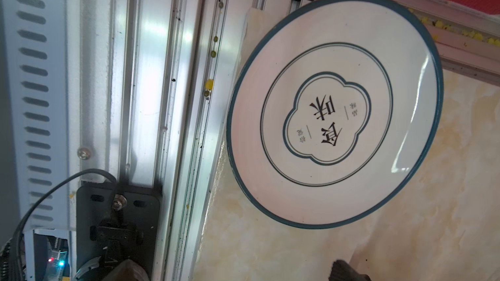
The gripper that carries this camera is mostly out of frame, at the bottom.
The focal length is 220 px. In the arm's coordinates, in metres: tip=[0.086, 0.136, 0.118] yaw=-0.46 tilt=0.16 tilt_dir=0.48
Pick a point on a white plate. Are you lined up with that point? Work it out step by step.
White plate: at (333, 108)
Spot straight below the gripper: (219, 162)
Offset right in the picture ~ 0.097 m
Offset up in the picture ~ 0.045 m
Picture right, in the arm's axes = (cos(yaw), sin(yaw)) = (cos(-0.46), sin(-0.46)) = (0.896, -0.444)
Picture up, in the arm's axes = (-sin(yaw), cos(yaw)) = (0.444, 0.896)
Move = offset right * picture right + offset up * picture up = 0.097 * (0.896, -0.444) + 0.045 * (0.444, 0.896) = (0.107, -0.003) m
Target = tip + move = (0.086, 0.136) + (0.107, -0.003) = (0.193, 0.133) m
Distance to move = sqrt(0.107**2 + (-0.003)**2) = 0.107 m
Lined up (within 0.02 m)? 0.107 >= 0.02, so no
